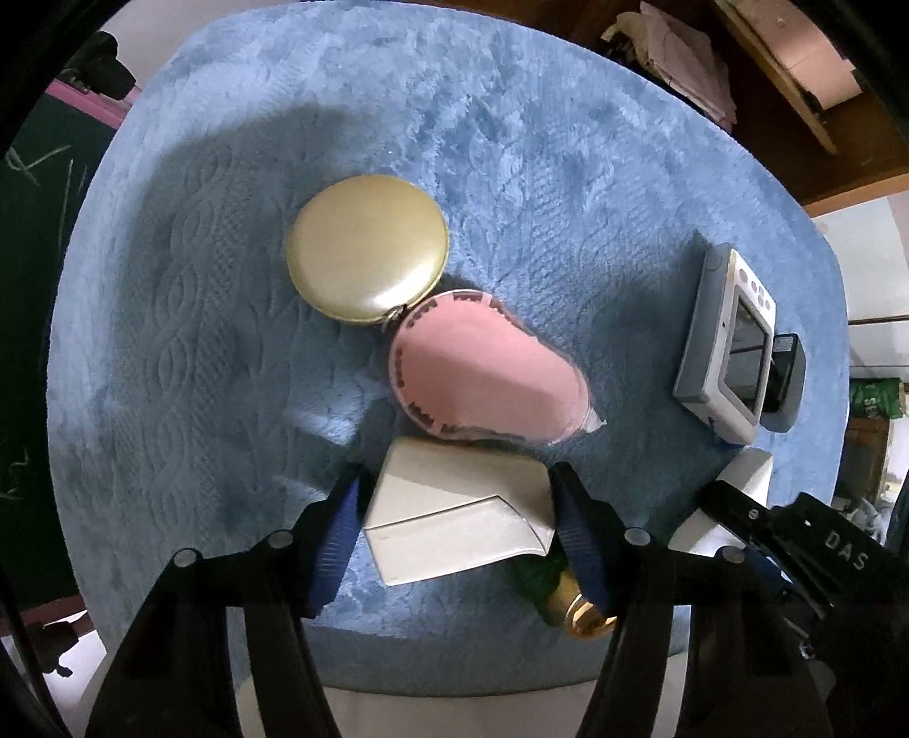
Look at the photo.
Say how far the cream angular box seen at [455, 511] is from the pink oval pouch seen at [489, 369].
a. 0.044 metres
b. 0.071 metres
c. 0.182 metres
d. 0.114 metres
a
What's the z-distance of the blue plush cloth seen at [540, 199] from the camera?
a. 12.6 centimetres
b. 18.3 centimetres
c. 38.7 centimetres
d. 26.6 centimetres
a
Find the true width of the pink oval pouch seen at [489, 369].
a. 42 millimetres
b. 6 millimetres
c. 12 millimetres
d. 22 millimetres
a
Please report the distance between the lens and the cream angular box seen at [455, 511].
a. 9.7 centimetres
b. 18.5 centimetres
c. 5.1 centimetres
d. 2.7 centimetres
a
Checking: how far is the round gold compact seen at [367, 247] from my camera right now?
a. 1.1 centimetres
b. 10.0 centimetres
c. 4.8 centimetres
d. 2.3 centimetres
b
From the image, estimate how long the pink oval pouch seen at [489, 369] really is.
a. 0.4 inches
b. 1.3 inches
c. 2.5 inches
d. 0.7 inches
c
